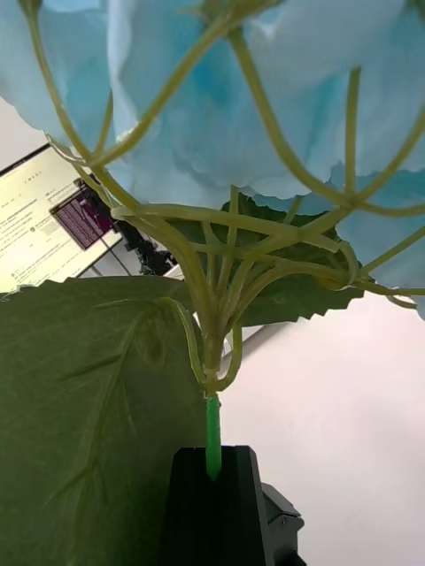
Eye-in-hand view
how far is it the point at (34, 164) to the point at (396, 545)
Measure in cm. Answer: About 202.7 cm
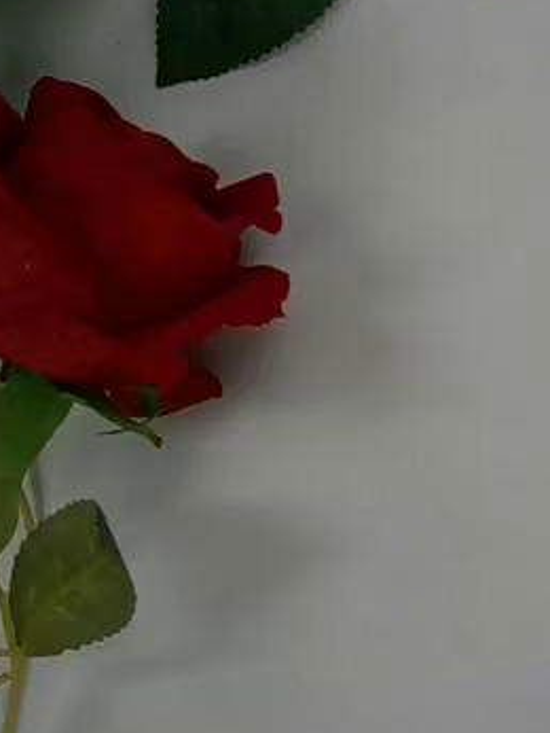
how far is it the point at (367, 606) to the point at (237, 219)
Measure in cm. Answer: About 10.8 cm
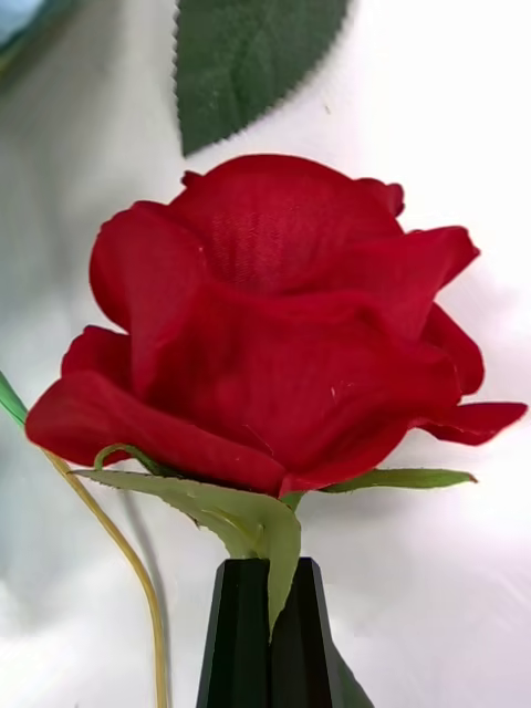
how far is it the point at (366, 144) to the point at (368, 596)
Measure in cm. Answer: About 12.9 cm
